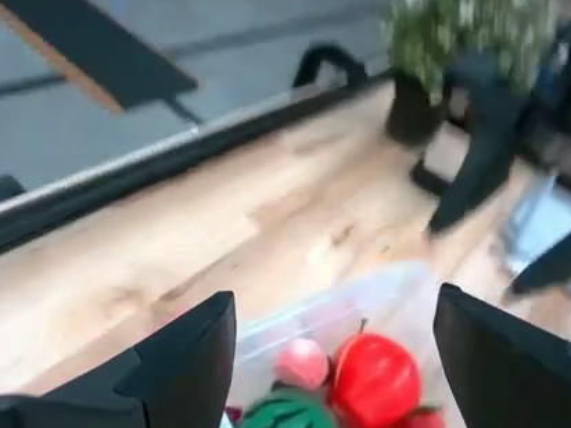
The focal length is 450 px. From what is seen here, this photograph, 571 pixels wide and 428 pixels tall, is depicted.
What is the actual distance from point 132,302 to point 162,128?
1.648 metres

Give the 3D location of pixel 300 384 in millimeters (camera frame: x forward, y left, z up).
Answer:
(247, -8, -95)

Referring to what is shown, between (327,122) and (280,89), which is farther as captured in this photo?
(280,89)

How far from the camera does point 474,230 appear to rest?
48.7 centimetres

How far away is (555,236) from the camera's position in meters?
0.506

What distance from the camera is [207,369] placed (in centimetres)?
8.1

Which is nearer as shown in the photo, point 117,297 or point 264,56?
point 117,297

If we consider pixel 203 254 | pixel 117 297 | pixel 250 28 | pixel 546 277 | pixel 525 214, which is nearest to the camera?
pixel 546 277

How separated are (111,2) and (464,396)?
290.2 cm

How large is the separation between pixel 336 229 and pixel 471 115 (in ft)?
0.616

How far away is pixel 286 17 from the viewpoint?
10.084ft

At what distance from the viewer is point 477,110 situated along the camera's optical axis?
257 millimetres

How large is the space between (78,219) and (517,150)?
1.009ft

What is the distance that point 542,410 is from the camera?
65 millimetres

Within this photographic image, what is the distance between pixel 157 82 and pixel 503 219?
187.7cm

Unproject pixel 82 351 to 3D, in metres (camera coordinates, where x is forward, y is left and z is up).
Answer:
(0.279, 0.127, -0.086)

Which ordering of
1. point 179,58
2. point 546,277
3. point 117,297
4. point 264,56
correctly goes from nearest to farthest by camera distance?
point 546,277, point 117,297, point 179,58, point 264,56

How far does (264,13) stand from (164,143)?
9.474ft

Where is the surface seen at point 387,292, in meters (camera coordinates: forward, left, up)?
(0.276, -0.063, -0.049)

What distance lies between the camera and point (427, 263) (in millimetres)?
427

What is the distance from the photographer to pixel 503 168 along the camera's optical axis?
9.54 inches

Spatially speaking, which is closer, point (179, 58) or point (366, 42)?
point (179, 58)

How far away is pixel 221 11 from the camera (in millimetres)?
2848
